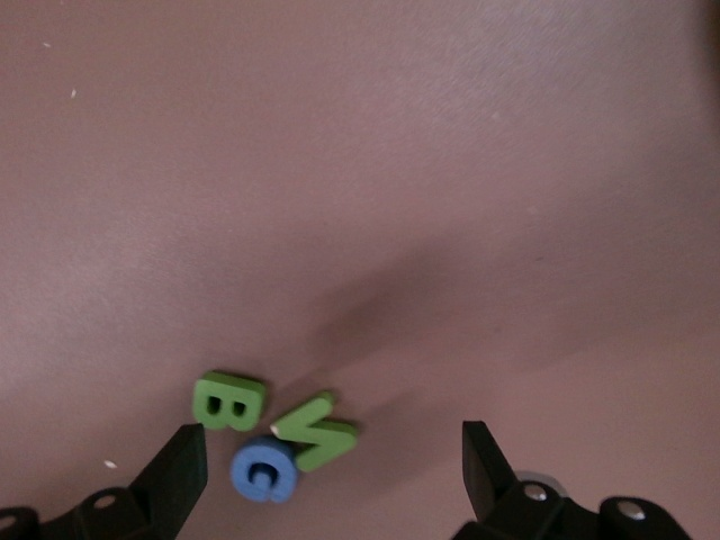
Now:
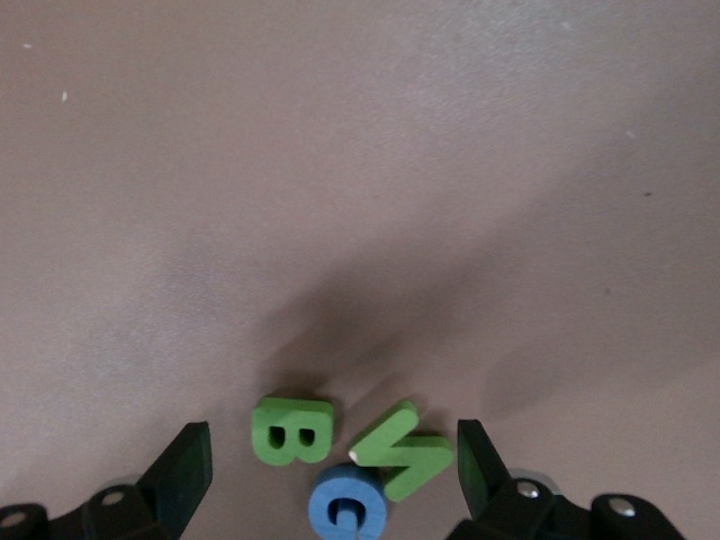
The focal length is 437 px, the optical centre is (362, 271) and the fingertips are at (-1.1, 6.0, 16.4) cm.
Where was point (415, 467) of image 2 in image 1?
[324, 446]
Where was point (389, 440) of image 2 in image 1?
[306, 421]
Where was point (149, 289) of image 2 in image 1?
[123, 267]
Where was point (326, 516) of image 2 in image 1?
[246, 476]
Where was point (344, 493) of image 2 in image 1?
[263, 459]
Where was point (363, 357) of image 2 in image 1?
[296, 351]
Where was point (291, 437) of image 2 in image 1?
[225, 407]
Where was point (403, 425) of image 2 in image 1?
[319, 411]
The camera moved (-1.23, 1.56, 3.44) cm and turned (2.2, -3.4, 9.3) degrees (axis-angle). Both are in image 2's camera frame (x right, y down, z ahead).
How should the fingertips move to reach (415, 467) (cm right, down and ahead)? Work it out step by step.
Match in image 1: (324, 446)
Lens distortion: small
Corrected for the turn = (324, 446) rotated by (-2.2, 3.4, -9.3) degrees = (380, 467)
Shift in x = 380 - 415 = -35 px
Pixels from centre = 380 - 362 = 18 px
Depth = (focal length · move right - pixels from centre · move ahead) / shift = (437 · (-1.23) - 18 · 3.44) / (-35) = (-537.51 - 61.92) / (-35) = -599.43 / (-35) = 17.1 cm
Right of the camera = (x - centre x) · depth / focal length = (415 - 362) · 17.1 / 437 = 2.1 cm
Down from the camera = (y - centre y) · depth / focal length = (467 - 271) · 17.1 / 437 = 7.7 cm
Offset = (right, down, depth) - fingertips = (2.1, 7.7, 17.1) - (-1.1, 6.0, 16.4) = (3.2, 1.7, 0.7) cm
Would the fingertips close on that exact spot? no
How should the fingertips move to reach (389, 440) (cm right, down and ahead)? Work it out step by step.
Match in image 1: (306, 421)
Lens distortion: small
Corrected for the turn = (306, 421) rotated by (-2.2, 3.4, -9.3) degrees = (358, 444)
Shift in x = 358 - 389 = -31 px
Pixels from centre = 358 - 362 = -4 px
Depth = (focal length · move right - pixels from centre · move ahead) / shift = (437 · (-1.23) - (-4) · 3.44) / (-31) = (-537.51 - (-13.76)) / (-31) = -523.75 / (-31) = 16.9 cm
Right of the camera = (x - centre x) · depth / focal length = (389 - 362) · 16.9 / 437 = 1.0 cm
Down from the camera = (y - centre y) · depth / focal length = (440 - 271) · 16.9 / 437 = 6.5 cm
Offset = (right, down, depth) - fingertips = (1.0, 6.5, 16.9) - (-1.1, 6.0, 16.4) = (2.1, 0.5, 0.5) cm
Would the fingertips close on that exact spot? maybe
